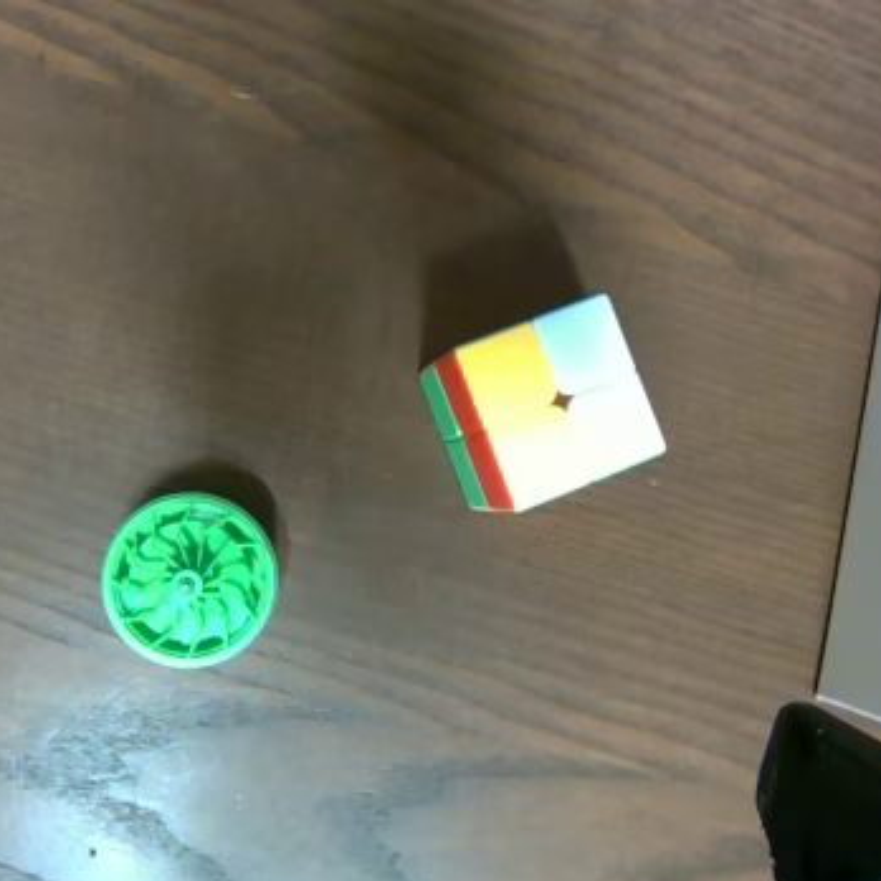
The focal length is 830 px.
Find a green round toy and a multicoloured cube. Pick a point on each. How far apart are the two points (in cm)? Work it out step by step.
Green round toy: at (191, 565), depth ≈ 24.1 cm
Multicoloured cube: at (535, 393), depth ≈ 23.1 cm
Gap across the image ≈ 11.0 cm
Depth gap = 24.1 - 23.1 = 1.0 cm
Total distance = √(gap across the image² + depth gap²) = √(11.0² + 1.0²) = 11.0 cm
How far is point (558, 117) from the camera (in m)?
0.289
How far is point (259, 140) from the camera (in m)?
0.276
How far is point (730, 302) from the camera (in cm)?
29.4
